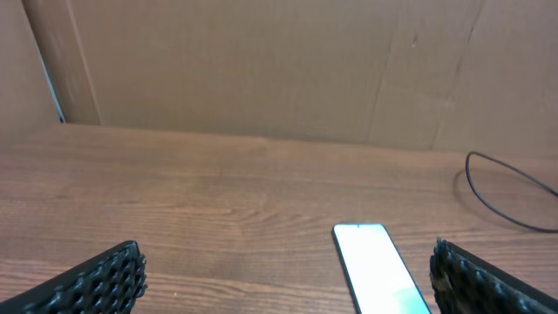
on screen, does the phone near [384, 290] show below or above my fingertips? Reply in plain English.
The phone near [384, 290] appears below the fingertips in the photo.
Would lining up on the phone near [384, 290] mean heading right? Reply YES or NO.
YES.
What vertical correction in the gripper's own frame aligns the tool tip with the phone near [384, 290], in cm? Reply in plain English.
The TCP, moving up or down in the gripper's own frame to center on the phone near [384, 290], needs to go 19.6 centimeters down.
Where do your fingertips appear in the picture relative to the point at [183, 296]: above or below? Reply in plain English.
The fingertips appear above the point at [183, 296] in the picture.
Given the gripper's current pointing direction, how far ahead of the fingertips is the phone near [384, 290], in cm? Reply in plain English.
In the pointing direction, the distance still to close between the jaws and the phone near [384, 290] is 14.4 centimeters.
